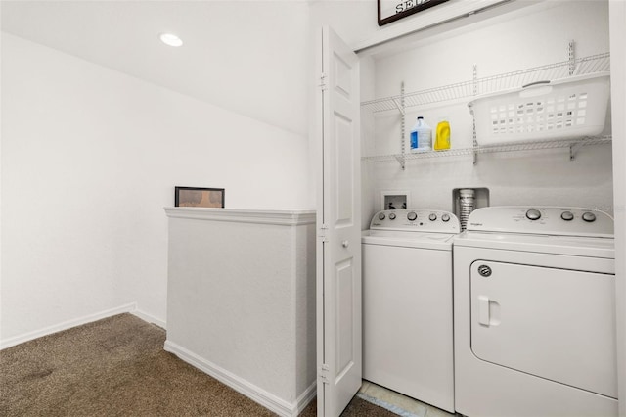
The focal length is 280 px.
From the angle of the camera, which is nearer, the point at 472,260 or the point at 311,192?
the point at 472,260

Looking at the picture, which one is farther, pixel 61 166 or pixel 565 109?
pixel 61 166

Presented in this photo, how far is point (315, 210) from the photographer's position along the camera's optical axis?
5.08 feet

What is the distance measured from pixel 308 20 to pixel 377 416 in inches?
102

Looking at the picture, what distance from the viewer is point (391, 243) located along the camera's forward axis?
64.3 inches

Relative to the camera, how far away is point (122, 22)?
2.08 meters

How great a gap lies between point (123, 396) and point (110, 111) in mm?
2527

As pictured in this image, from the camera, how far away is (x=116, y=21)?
2072mm

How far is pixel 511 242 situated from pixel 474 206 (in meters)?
0.67

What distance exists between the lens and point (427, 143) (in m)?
1.89

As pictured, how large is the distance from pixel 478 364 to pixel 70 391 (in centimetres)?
233

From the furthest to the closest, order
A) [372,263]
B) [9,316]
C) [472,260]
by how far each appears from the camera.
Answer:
1. [9,316]
2. [372,263]
3. [472,260]

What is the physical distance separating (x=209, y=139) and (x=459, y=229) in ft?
10.7

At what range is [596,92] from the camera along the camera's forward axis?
133cm

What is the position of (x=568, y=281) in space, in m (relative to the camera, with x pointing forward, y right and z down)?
(1.19, 1.09, 0.31)

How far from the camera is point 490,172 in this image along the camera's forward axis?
1.88 m

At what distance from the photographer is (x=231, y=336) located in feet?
5.71

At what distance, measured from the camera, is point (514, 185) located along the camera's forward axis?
5.92ft

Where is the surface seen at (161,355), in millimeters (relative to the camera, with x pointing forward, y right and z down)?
(2045, -1112, 1083)

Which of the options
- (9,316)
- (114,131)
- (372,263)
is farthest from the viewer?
(114,131)

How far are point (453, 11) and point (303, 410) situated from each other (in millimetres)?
2176

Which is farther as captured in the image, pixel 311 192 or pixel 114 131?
pixel 114 131

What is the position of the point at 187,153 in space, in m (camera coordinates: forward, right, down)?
(3.47, -1.57, -0.69)
